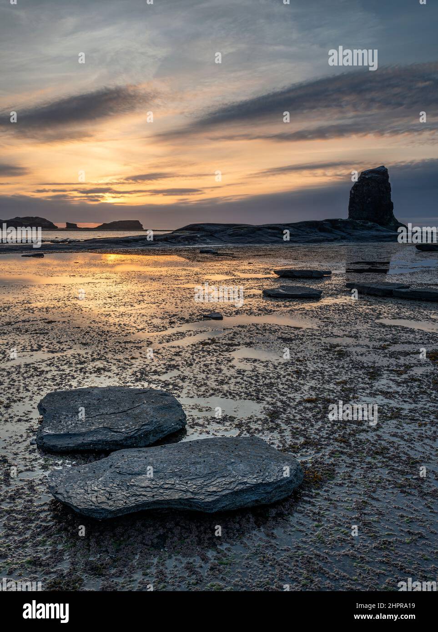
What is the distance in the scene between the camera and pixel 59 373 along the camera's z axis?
496 cm

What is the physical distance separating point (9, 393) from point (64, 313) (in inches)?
168

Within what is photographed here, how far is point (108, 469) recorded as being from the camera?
2.81 meters

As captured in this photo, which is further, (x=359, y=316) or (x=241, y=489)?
(x=359, y=316)

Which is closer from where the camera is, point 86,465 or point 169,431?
point 86,465

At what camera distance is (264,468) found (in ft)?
9.23

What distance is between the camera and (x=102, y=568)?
215 centimetres

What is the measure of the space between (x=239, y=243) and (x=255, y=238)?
279cm

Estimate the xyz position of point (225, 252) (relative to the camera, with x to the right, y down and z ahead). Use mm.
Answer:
(445, -4430, 29891)

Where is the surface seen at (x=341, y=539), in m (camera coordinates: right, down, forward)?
(0.68, 1.24, 2.37)

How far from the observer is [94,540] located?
2.35 metres

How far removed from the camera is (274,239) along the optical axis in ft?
152

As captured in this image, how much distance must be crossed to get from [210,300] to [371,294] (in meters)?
4.13

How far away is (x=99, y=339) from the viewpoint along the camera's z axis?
6.49m

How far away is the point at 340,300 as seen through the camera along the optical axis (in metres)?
9.99

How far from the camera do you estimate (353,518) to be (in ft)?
8.27

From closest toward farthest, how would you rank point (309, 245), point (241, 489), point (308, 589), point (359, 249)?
point (308, 589) → point (241, 489) → point (359, 249) → point (309, 245)

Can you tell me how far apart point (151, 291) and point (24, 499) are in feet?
29.9

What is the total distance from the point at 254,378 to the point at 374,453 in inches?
72.5

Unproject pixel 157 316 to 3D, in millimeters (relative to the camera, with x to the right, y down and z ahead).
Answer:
(-1187, 4, 8273)

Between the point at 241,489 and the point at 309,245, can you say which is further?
the point at 309,245

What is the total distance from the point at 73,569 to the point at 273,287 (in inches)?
408

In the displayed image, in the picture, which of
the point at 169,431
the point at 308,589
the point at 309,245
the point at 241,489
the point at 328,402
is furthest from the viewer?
the point at 309,245
